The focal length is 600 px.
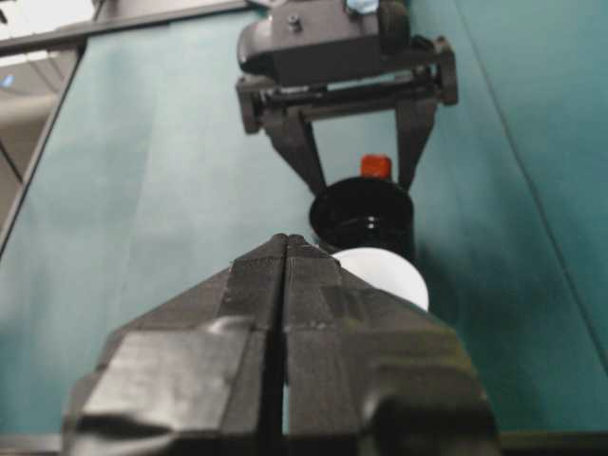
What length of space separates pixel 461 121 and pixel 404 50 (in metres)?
0.225

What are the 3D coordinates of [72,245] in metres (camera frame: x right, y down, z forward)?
(-0.213, -0.009, 0.518)

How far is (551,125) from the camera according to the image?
1.723 feet

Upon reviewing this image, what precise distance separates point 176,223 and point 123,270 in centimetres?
6.1

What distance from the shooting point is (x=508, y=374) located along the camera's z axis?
0.377 metres

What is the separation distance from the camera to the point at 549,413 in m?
0.356

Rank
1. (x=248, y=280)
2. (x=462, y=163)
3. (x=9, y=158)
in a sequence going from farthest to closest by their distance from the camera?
1. (x=9, y=158)
2. (x=462, y=163)
3. (x=248, y=280)

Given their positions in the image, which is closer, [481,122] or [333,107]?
[333,107]

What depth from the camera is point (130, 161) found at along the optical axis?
585 mm

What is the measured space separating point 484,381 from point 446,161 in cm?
21.2

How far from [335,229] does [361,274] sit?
0.076m

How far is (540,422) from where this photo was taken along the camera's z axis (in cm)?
35.4

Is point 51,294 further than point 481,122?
No

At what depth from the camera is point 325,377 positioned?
6.2 cm

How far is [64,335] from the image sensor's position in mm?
453

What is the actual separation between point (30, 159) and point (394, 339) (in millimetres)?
642

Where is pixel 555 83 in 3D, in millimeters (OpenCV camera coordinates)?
(229, -166, 564)

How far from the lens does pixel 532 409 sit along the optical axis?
0.359 meters

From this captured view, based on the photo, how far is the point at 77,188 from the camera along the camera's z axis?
1.868 ft

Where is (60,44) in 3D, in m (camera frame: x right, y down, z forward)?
(-0.340, -0.282, 0.783)

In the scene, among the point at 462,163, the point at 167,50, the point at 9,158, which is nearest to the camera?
the point at 462,163

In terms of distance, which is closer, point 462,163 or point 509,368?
point 509,368

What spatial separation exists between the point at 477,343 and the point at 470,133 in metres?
0.222
